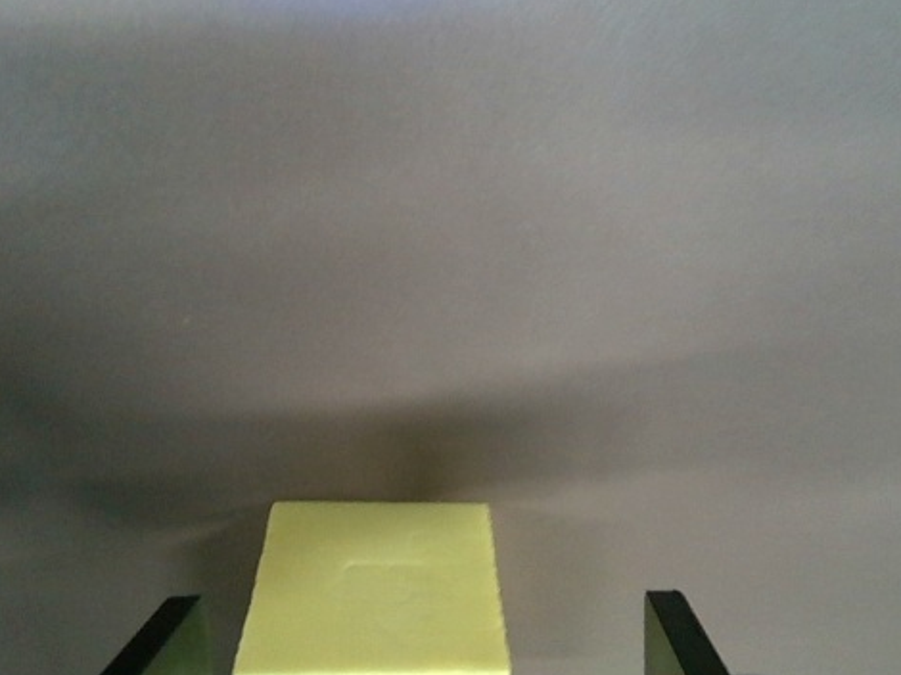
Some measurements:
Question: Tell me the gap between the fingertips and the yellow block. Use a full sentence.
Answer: The gap between the jaw tips and the yellow block is about 21mm.

